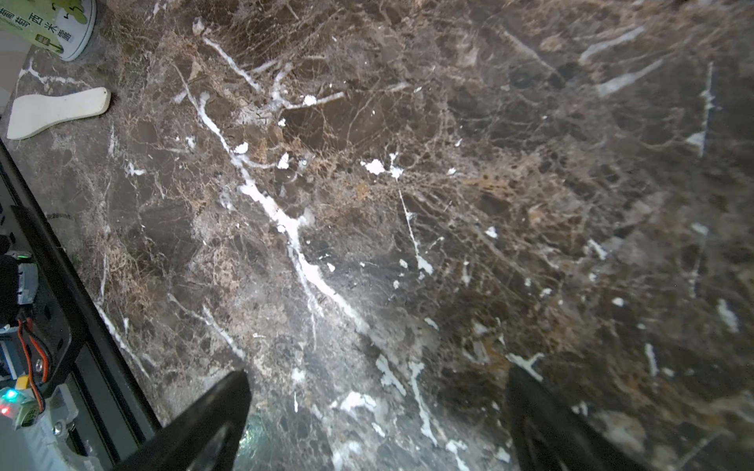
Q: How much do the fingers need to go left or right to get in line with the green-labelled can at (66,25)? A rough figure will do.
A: 305 mm to the left
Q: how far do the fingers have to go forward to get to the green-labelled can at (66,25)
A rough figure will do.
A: Approx. 264 mm
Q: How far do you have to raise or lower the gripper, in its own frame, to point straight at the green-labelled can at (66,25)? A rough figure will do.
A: 142 mm up
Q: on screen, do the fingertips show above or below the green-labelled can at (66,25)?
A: Below
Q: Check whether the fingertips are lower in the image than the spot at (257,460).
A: No
